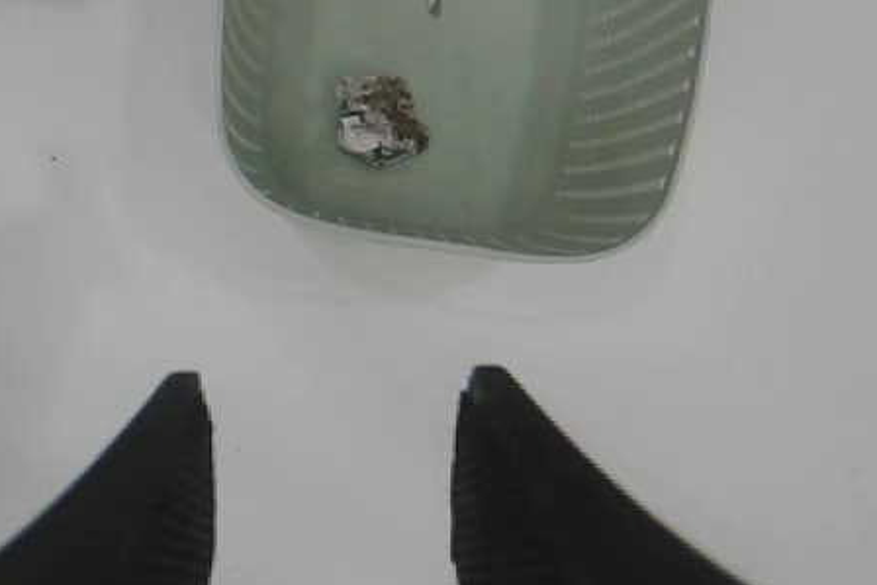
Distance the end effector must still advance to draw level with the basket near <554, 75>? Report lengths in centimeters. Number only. 28.3
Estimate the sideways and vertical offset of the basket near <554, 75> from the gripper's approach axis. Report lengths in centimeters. right: 9.9 and down: 4.7
